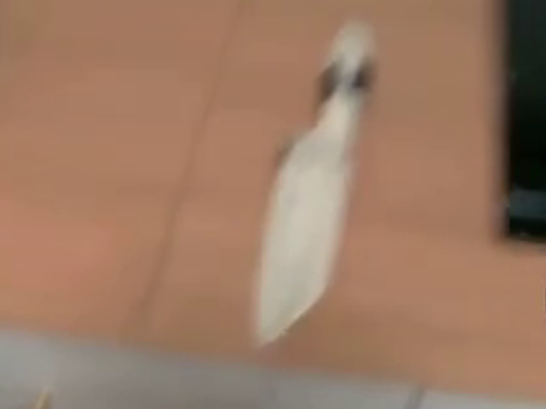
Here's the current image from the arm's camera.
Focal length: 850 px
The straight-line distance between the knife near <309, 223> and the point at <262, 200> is 1.3 in.
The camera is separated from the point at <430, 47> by 22.7 in.
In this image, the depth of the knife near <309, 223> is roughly 18.8 in.
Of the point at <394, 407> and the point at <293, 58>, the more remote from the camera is the point at <293, 58>.
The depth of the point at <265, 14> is 23.9 in.
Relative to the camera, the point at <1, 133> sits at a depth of 21.0 in.
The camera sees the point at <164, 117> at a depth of 21.3 in.
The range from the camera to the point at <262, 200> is 19.4 in.
